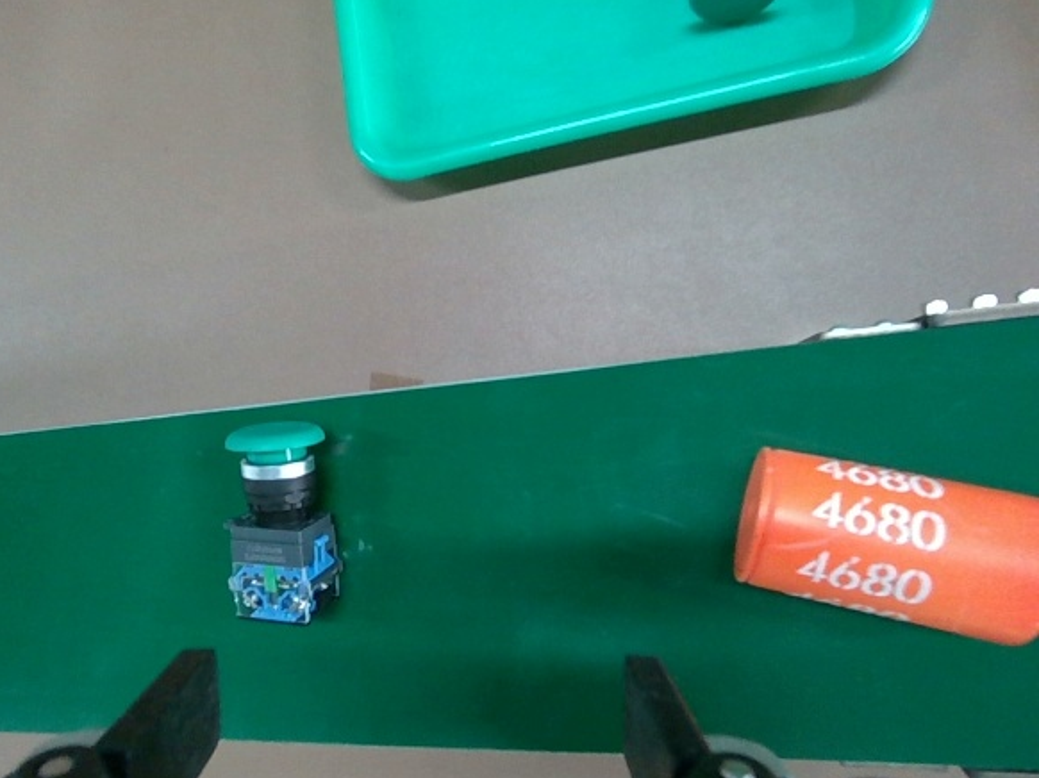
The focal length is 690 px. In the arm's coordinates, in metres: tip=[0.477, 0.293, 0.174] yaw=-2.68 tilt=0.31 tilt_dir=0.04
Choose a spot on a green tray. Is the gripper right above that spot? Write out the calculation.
Green tray: at (473, 77)
Spot straight below the gripper: (521, 574)
Offset right in the picture ~ -0.033 m
Offset up in the picture ~ 0.232 m
Picture right, in the arm's axes = (cos(yaw), sin(yaw)) = (cos(-2.68), sin(-2.68)) = (-0.895, -0.445)
Picture up, in the arm's axes = (-sin(yaw), cos(yaw)) = (0.445, -0.895)
Move = offset right * picture right + offset up * picture up = -0.033 * (-0.895, -0.445) + 0.232 * (0.445, -0.895) = (0.133, -0.193) m
New position = tip + move = (0.477, 0.293) + (0.133, -0.193) = (0.610, 0.100) m
Distance to move = sqrt(0.133**2 + (-0.193)**2) = 0.234 m
Lined up (within 0.02 m)? 0.234 >= 0.02, so no
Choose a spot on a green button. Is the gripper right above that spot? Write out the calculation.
Green button: at (266, 443)
Spot straight below the gripper: (521, 574)
Offset right in the picture ~ -0.099 m
Offset up in the picture ~ 0.053 m
Picture right, in the arm's axes = (cos(yaw), sin(yaw)) = (cos(-2.68), sin(-2.68)) = (-0.895, -0.445)
Picture up, in the arm's axes = (-sin(yaw), cos(yaw)) = (0.445, -0.895)
Move = offset right * picture right + offset up * picture up = -0.099 * (-0.895, -0.445) + 0.053 * (0.445, -0.895) = (0.112, -0.003) m
New position = tip + move = (0.477, 0.293) + (0.112, -0.003) = (0.589, 0.290) m
Distance to move = sqrt(0.112**2 + (-0.003)**2) = 0.112 m
Lined up (within 0.02 m)? 0.112 >= 0.02, so no
